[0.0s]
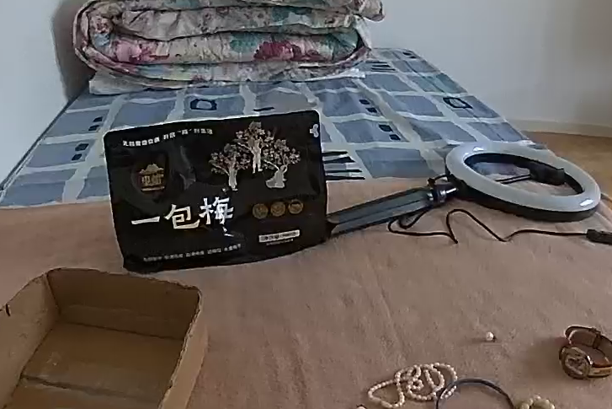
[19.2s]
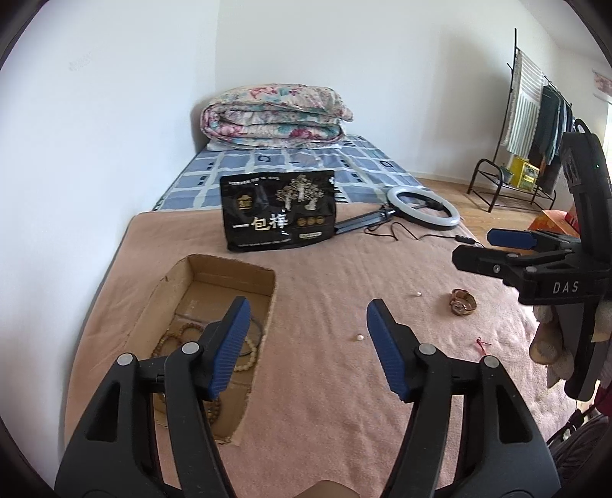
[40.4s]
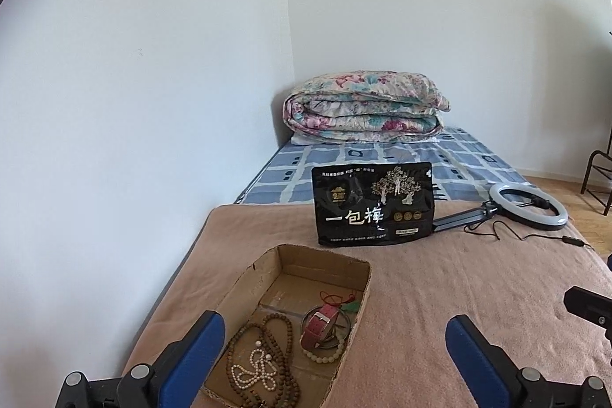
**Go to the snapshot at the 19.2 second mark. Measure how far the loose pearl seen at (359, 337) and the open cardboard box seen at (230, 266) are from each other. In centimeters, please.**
Going straight from the loose pearl seen at (359, 337) to the open cardboard box seen at (230, 266) covers 23.3 centimeters.

